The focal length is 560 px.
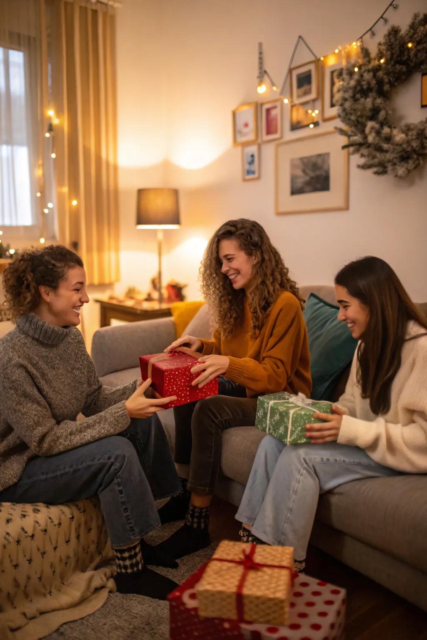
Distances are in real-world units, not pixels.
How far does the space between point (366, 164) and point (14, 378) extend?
1.82 m

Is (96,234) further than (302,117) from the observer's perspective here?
Yes

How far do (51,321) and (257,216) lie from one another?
80.7 inches

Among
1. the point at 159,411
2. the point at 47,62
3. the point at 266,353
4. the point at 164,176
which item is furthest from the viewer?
the point at 164,176

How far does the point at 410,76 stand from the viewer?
8.12 ft

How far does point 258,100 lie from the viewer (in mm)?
3424

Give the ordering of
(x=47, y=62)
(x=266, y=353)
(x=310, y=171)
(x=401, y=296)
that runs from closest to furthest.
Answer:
(x=401, y=296) → (x=266, y=353) → (x=310, y=171) → (x=47, y=62)

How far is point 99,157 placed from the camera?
159 inches

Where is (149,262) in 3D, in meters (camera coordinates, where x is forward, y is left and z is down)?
(4.46, 0.51, -0.46)

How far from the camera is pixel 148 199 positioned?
3908 millimetres

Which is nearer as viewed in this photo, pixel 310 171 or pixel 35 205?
pixel 310 171

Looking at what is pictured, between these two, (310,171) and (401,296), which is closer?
(401,296)

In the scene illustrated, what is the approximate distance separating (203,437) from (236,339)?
1.63 feet

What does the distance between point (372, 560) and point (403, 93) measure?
199cm

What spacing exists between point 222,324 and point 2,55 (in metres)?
2.55

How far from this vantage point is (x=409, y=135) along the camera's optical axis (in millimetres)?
2387

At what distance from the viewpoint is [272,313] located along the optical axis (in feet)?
6.63

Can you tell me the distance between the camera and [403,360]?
1592 millimetres

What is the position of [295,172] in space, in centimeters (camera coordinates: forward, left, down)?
(319, -47, -84)

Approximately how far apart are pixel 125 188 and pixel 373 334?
308 centimetres

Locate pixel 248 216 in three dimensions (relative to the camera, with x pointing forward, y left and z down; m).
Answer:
(3.62, -0.23, -0.68)

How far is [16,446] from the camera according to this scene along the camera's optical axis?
1.66 m

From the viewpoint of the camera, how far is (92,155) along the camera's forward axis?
3996mm
